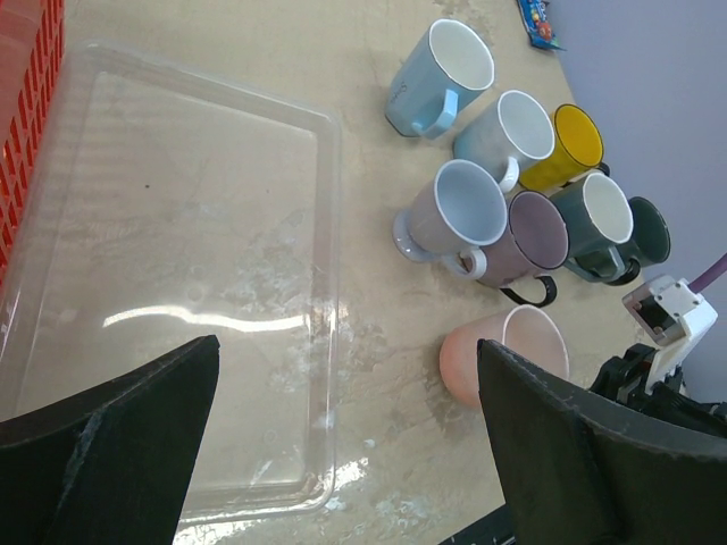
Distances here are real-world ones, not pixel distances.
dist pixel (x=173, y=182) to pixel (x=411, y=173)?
10.2 inches.

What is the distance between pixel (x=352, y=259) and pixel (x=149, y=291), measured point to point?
7.4 inches.

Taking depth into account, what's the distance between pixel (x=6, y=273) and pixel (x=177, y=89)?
8.4 inches.

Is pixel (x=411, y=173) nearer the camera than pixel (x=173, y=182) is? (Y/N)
N.

